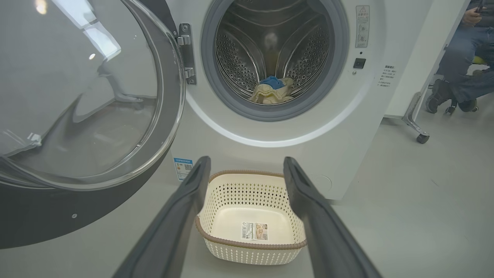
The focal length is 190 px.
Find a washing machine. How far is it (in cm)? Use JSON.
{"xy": [131, 76], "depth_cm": 28.8}
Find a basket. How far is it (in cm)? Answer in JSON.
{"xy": [246, 207], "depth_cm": 61.5}
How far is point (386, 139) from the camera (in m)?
1.004
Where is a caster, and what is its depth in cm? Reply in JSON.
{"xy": [422, 138], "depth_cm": 98.6}
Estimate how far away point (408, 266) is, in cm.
47.9
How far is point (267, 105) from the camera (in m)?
0.534
